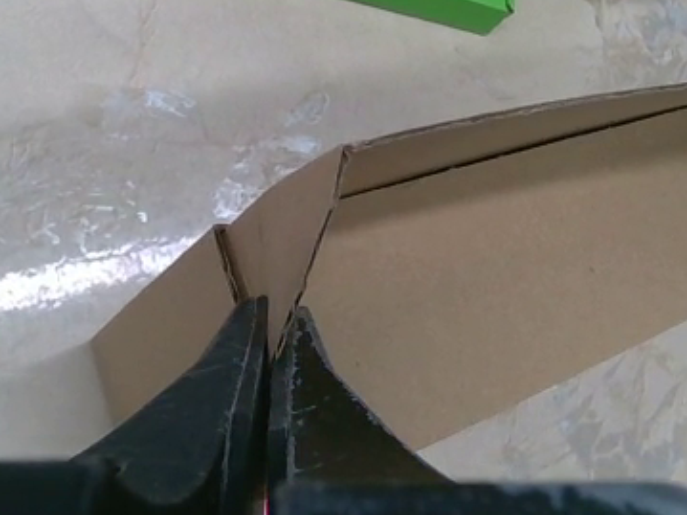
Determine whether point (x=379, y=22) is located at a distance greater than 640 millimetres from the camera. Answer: Nope.
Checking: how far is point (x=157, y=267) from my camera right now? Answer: 33.7 centimetres.
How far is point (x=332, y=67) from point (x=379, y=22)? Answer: 4.6 centimetres.
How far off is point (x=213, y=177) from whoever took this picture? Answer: 35.7 centimetres.
